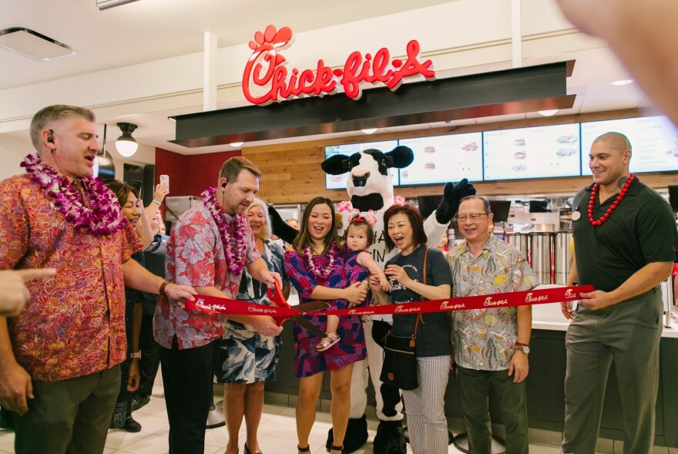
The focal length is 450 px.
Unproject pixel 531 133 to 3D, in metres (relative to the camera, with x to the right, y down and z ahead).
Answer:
(2.45, -1.19, 5.68)

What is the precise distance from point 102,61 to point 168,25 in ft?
4.27

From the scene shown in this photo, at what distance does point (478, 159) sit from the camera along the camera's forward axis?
5.93 meters

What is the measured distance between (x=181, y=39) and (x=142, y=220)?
6.64 feet

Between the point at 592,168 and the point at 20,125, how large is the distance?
627 cm

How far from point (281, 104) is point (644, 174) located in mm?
4311

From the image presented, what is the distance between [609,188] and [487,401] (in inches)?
52.8

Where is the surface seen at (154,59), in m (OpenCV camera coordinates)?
(-1.99, -1.80, 4.81)

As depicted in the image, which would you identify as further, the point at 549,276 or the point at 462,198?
the point at 549,276

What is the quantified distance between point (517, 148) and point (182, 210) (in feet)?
17.6

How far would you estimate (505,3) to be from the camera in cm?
347

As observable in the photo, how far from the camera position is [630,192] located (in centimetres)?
237

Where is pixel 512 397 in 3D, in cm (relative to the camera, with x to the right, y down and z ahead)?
(91, 89, 234)

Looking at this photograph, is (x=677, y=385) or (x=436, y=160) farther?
(x=436, y=160)

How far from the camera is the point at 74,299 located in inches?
64.7

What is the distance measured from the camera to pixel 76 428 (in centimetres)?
177

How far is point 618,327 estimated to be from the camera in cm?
233

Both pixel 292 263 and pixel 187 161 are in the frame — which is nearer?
pixel 292 263

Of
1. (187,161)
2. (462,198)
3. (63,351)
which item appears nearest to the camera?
(63,351)

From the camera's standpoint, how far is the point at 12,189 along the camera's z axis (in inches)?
62.1

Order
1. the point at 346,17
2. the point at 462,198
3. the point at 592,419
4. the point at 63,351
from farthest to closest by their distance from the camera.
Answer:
the point at 346,17, the point at 462,198, the point at 592,419, the point at 63,351

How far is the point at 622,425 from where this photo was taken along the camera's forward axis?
2924mm

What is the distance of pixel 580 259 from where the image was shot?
8.31ft
